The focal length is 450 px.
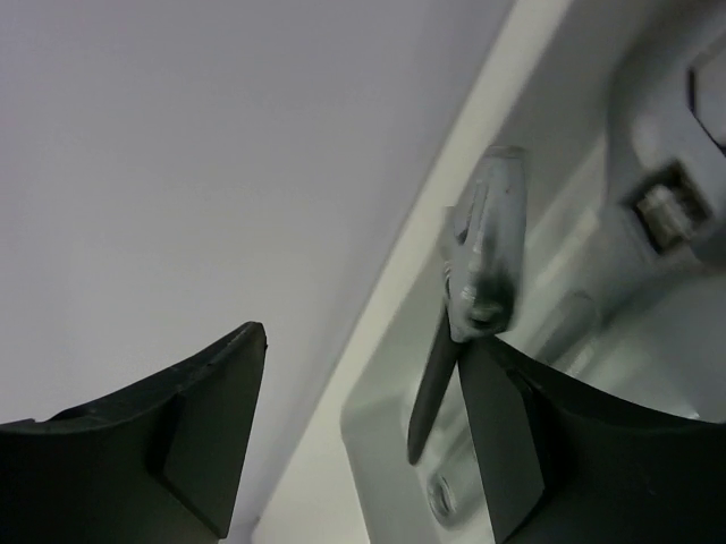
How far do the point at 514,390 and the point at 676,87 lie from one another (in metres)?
0.10

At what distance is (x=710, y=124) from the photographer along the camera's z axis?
0.381 feet

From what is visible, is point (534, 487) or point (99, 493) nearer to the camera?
point (99, 493)

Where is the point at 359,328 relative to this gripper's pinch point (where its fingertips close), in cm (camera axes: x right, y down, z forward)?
(0.0, 2.5, 20.4)

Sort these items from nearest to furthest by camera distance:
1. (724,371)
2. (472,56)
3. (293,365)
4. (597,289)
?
(724,371) → (597,289) → (472,56) → (293,365)

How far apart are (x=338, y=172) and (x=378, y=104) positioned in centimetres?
4.5

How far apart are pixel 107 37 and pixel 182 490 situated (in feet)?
0.54

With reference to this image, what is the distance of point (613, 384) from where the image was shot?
0.14 m

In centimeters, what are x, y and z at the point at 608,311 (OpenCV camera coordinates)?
(8.2, 1.3, 14.5)

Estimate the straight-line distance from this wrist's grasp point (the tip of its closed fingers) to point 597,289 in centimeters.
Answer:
8.2

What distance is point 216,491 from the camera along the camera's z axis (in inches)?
4.05

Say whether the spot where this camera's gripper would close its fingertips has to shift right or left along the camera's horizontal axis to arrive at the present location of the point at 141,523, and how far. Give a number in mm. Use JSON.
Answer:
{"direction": "left", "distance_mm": 35}

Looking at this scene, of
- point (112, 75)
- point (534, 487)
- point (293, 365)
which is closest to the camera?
point (534, 487)

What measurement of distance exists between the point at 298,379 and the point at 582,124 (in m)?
0.35

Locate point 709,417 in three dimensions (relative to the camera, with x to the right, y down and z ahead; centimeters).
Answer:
(9.1, 3.8, 11.5)

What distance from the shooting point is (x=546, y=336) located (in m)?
0.17

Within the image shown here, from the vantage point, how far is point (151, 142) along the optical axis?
8.07 inches

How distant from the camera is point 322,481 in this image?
447 mm

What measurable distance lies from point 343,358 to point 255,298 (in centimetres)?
10.6

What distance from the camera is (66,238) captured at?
0.768 ft

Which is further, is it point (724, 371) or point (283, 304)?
point (283, 304)

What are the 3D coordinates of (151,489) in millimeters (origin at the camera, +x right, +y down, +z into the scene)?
(-34, 36, 72)

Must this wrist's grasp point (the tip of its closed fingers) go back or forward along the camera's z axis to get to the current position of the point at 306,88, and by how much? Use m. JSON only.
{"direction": "forward", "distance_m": 0.055}

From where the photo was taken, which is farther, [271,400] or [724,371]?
[271,400]

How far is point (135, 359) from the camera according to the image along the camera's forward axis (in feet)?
1.12

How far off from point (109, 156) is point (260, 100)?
0.245ft

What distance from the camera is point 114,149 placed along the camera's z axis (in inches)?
7.97
